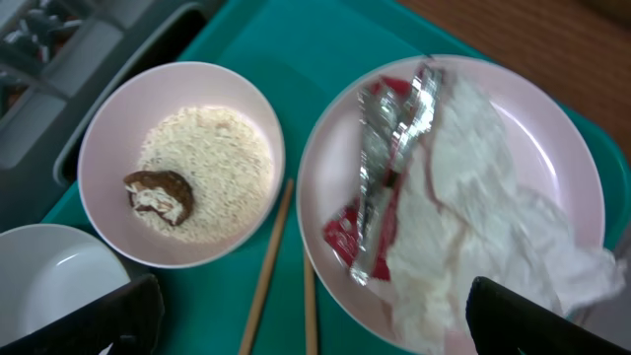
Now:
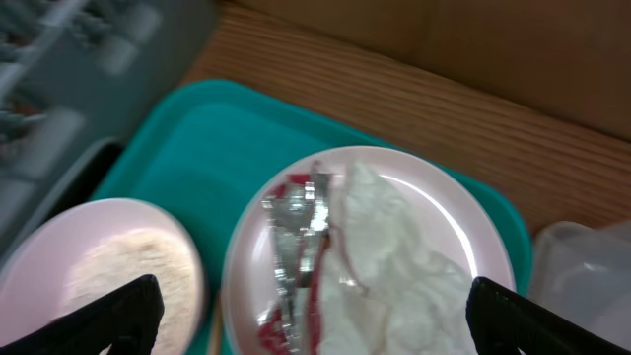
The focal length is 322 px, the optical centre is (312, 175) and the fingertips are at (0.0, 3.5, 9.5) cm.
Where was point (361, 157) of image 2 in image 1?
[462, 71]
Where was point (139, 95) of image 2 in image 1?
out of view
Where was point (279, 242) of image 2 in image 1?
[365, 141]
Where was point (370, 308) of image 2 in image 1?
[443, 224]
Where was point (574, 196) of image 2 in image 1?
out of view
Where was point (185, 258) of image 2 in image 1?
[259, 143]
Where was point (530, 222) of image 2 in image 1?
out of view
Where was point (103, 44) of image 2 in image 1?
out of view
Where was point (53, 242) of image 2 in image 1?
[138, 97]
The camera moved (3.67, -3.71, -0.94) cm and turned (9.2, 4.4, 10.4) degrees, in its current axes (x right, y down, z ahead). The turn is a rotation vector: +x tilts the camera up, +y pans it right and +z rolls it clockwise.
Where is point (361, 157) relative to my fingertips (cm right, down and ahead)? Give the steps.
Match in image 1: (462, 71)
Lens distortion: small
With the camera's turn undone = (462, 71) rotated by (-9.2, -4.4, -10.4) degrees = (412, 107)
Parallax in x = 412 - 361 = 51 px
Pixels from centre = 412 - 312 = 100 px
Depth = (focal length · move right - pixels from centre · move ahead) / parallax = (322 · 3.67 - 100 · (-0.94)) / 51 = (1181.74 - (-94)) / 51 = 1275.74 / 51 = 25.0 cm
Right of the camera = (x - centre x) · depth / focal length = (361 - 312) · 25.0 / 322 = 3.8 cm
Down from the camera = (y - centre y) · depth / focal length = (157 - 175) · 25.0 / 322 = -1.4 cm
From the fingertips = (right, down, depth) - fingertips = (3.8, -1.4, 25.0) - (0.0, 3.5, 9.5) = (3.8, -4.9, 15.5) cm
Is that point where the fingertips would close? no
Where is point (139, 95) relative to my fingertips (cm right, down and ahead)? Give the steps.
Match in image 1: out of view, so can't triangulate
Depth by eye ≈ 25.9 cm
Right of the camera ≈ -14.1 cm
Down from the camera ≈ -6.6 cm
From the fingertips = (right, down, depth) - fingertips = (-14.1, -6.6, 25.9) - (0.0, 3.5, 9.5) = (-14.1, -10.1, 16.4) cm
Is that point where the fingertips would close? no
